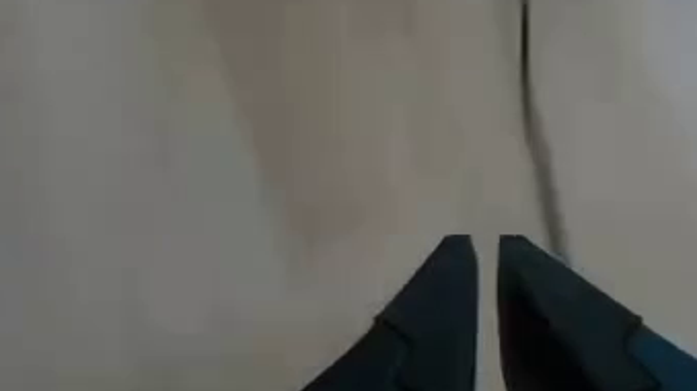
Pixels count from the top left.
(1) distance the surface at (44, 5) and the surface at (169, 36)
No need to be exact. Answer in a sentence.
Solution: My estimate is 0.03 metres.
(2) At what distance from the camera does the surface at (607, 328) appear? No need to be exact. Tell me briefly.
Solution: Maybe 0.07 metres.
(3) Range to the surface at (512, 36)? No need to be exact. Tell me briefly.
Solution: About 0.20 metres.
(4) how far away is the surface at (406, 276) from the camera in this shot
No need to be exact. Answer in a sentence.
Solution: That's 0.18 metres.
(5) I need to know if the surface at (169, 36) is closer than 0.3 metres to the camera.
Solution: Yes.
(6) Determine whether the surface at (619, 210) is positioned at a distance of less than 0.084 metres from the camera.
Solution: No.
